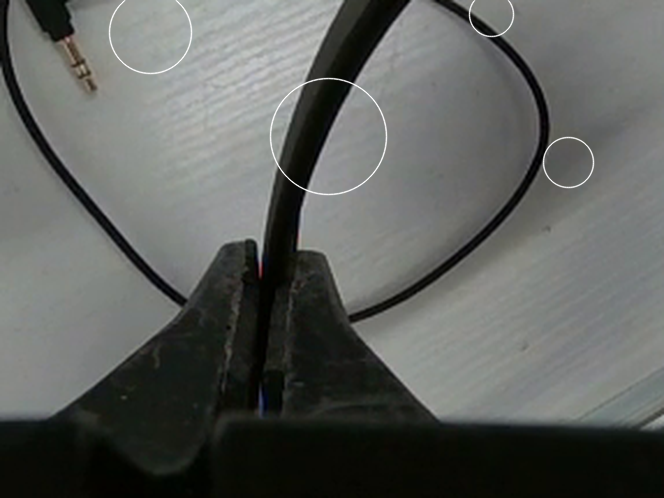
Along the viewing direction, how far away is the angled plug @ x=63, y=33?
About 20.2 cm
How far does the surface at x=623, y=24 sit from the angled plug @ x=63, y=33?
About 15.3 cm
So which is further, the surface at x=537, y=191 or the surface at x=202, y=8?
The surface at x=537, y=191
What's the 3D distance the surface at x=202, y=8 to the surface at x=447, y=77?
About 6.9 cm
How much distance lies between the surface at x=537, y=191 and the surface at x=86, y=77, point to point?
About 13.1 cm
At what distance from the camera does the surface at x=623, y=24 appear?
About 25.2 cm
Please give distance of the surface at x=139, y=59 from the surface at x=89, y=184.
About 3.3 cm
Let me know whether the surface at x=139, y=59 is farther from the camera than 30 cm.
No
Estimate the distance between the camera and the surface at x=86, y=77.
About 20.9 cm
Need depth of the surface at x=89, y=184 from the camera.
About 22.0 cm
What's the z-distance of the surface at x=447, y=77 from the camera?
About 24.1 cm
